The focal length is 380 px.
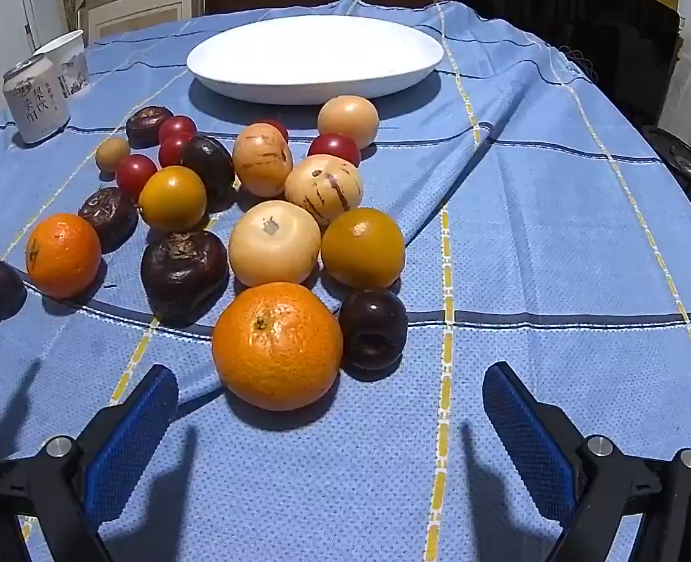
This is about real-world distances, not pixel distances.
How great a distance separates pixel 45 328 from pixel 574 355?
274 mm

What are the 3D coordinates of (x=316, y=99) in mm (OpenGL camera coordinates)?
(-22, 137, -261)

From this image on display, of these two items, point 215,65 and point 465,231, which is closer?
point 465,231

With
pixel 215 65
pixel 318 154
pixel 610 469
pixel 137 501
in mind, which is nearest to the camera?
pixel 610 469

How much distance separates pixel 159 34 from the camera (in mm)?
523

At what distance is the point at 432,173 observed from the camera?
0.220 meters

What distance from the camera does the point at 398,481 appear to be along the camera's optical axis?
125 millimetres

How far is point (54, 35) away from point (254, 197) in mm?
1729

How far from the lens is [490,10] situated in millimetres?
2470

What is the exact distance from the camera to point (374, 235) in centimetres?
16.0

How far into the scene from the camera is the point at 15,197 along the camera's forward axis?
23.1cm

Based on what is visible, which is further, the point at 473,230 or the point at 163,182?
the point at 473,230

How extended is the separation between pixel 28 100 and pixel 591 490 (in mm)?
475

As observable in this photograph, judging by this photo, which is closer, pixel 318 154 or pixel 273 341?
pixel 273 341

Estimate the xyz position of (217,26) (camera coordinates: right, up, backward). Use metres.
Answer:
(-0.217, 0.435, -0.513)

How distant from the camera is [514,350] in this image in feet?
0.521

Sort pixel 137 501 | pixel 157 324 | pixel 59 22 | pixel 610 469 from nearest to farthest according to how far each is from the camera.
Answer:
pixel 610 469
pixel 137 501
pixel 157 324
pixel 59 22

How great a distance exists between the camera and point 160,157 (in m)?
0.220

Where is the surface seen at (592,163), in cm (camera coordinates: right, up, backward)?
(20.6, 9.4, -25.3)

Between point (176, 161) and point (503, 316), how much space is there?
21.1cm

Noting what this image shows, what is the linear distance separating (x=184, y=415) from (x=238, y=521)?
0.161 ft

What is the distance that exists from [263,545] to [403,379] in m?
0.086

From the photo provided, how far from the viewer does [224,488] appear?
0.397 ft
